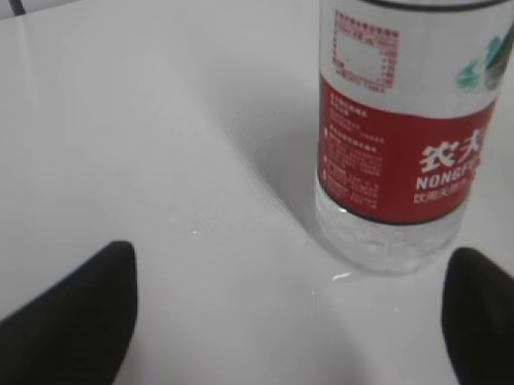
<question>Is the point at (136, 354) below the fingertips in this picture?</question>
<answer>yes</answer>
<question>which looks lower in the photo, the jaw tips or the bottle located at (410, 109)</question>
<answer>the jaw tips</answer>
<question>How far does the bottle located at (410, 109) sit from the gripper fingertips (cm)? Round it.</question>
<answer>6 centimeters</answer>
